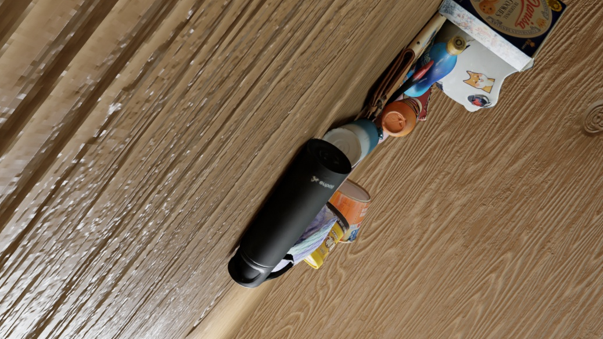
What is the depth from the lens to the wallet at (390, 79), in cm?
93.8
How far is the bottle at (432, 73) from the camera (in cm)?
104.6
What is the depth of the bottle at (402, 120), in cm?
104.5
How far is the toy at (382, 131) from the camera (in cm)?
122.3
